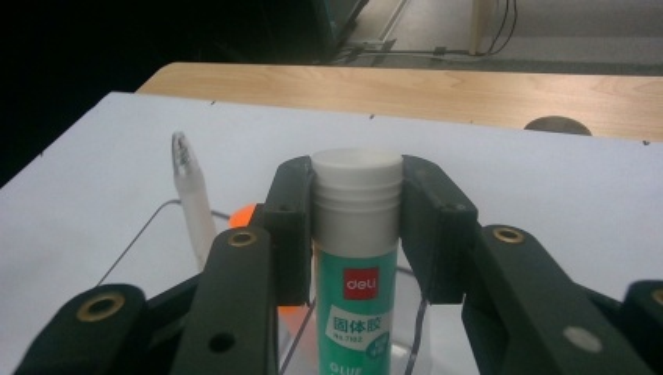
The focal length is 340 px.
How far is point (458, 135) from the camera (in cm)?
27.8
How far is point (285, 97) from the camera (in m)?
0.41
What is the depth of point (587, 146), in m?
0.24
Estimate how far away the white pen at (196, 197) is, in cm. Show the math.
True size ≈ 1.0 cm
Opposite edges: (181, 202), (206, 195)
Size in pixels = √((206 − 181)² + (202 − 195)²) = 26 px
Distance from the camera = focal length × true size / size in pixels = 340 × 1.0 / 26 = 13.1 cm
